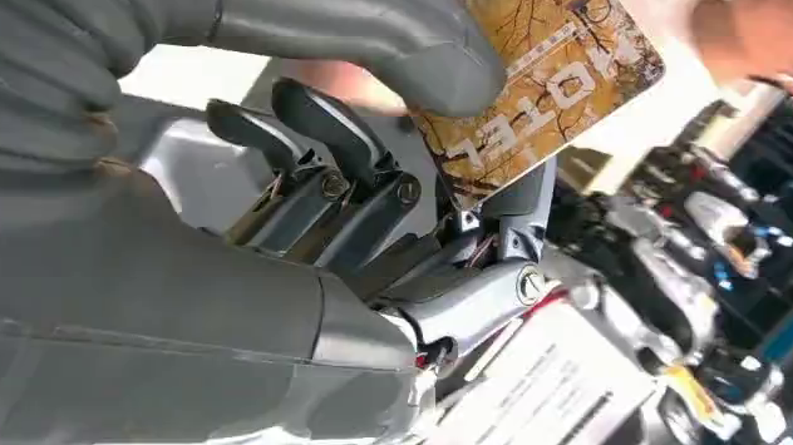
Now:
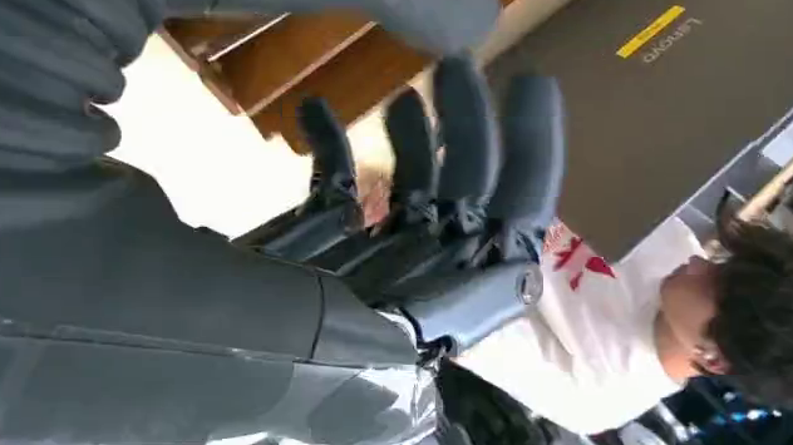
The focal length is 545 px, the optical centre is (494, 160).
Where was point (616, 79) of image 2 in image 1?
out of view
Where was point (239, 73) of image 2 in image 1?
out of view
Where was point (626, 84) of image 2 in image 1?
out of view
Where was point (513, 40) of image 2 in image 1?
out of view
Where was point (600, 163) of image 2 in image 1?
out of view
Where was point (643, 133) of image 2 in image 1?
out of view
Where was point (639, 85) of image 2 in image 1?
out of view
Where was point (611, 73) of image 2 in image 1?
out of view
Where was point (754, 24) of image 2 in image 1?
out of view
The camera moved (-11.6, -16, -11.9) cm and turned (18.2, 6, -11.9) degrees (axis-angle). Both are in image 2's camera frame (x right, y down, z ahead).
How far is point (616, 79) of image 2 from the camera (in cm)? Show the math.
Same point in image 1: out of view, so can't triangulate
Depth by eye ~ 45.2 cm
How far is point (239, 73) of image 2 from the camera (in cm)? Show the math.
Same point in image 1: out of view, so can't triangulate
Depth by eye ~ 25.6 cm
